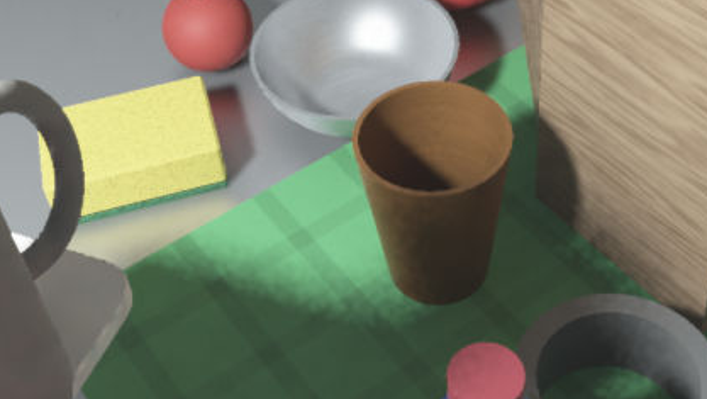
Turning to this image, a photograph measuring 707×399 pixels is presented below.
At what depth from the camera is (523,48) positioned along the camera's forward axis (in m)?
0.770

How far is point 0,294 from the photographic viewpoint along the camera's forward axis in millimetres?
321

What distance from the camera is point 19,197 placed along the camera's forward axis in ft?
2.365

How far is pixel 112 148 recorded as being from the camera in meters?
0.690

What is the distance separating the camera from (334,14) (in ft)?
2.516

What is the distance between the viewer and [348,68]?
30.15 inches

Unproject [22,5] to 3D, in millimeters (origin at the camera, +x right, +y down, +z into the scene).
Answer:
(-247, -144, 850)

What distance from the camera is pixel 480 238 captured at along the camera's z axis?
0.598m

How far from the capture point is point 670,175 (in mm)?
554

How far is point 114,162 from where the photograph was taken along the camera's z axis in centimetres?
68.3
